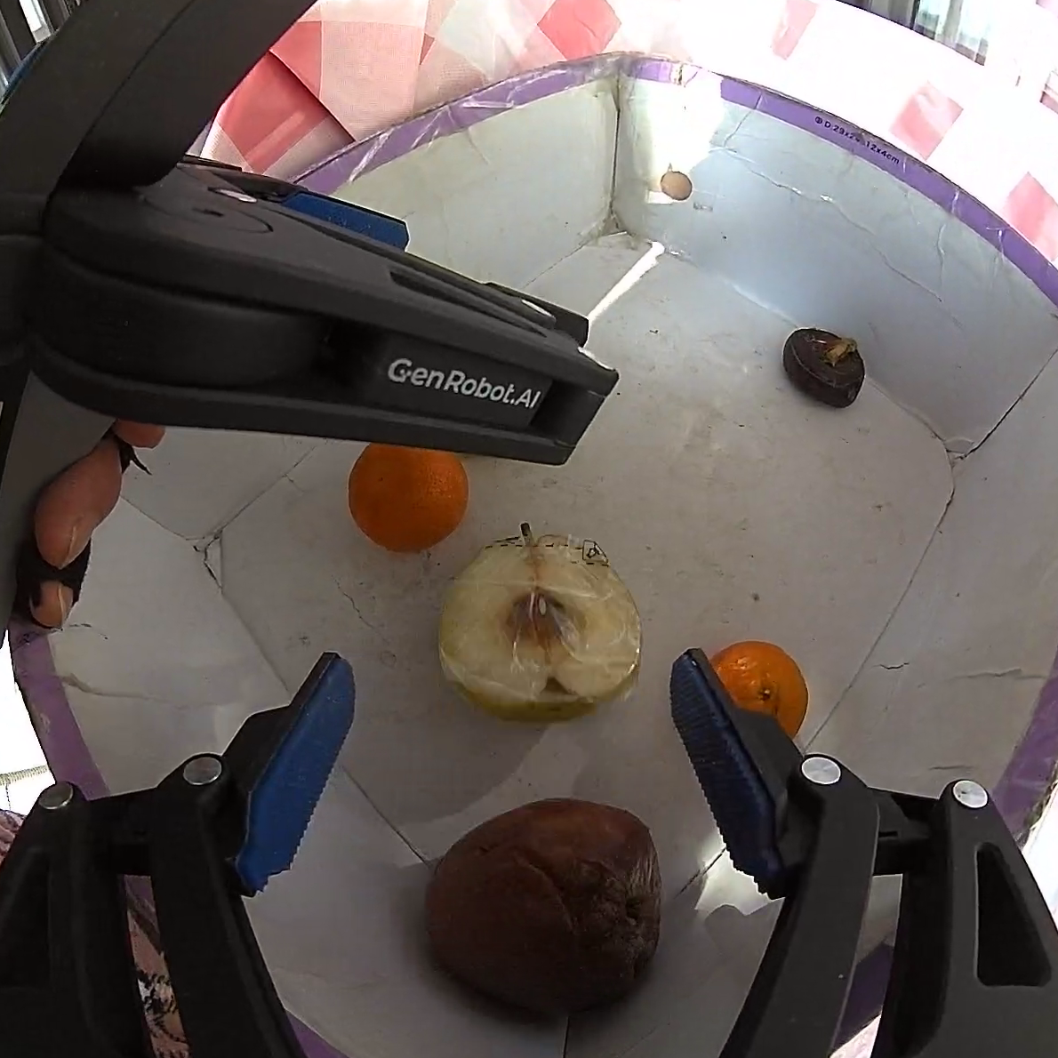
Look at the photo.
- true width of the halved pear: 6 cm
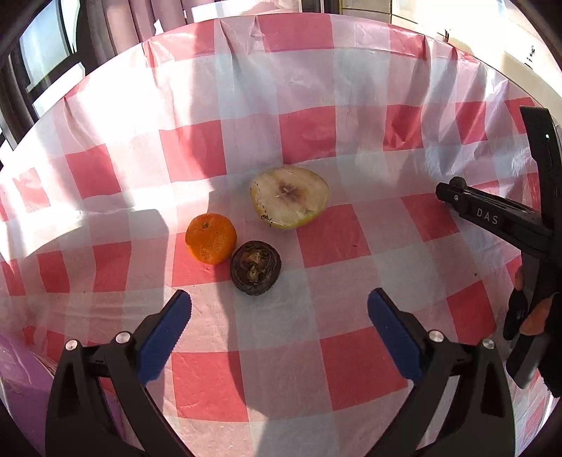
- true width of the dark round fruit located at (254,264): 4 cm
